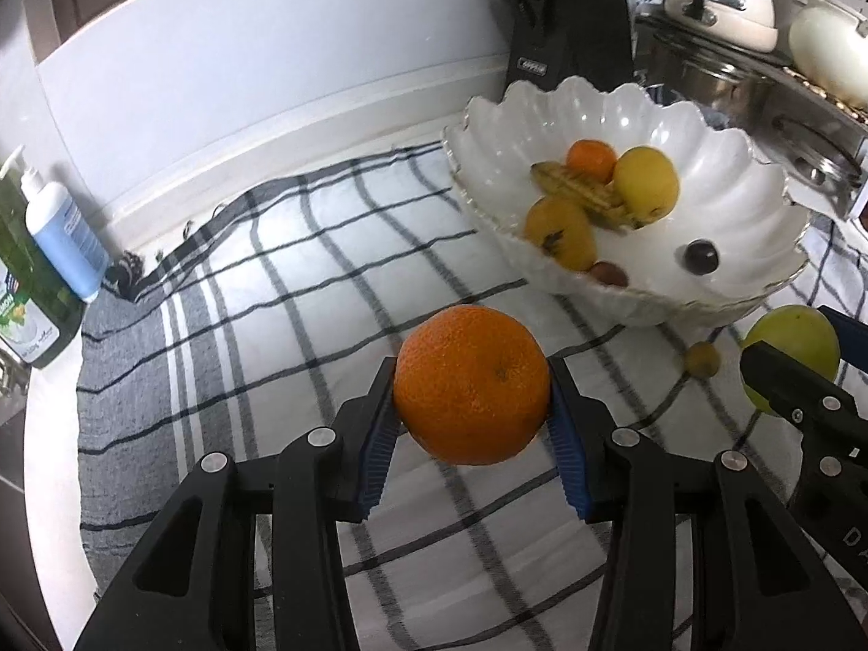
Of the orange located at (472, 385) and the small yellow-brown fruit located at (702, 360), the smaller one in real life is the small yellow-brown fruit.
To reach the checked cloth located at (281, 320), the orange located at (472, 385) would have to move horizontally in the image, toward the left.
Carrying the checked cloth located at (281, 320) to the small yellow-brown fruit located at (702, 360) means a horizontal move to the right in the frame.
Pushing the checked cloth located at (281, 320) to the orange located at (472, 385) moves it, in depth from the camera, closer
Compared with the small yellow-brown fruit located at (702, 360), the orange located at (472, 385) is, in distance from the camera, closer.
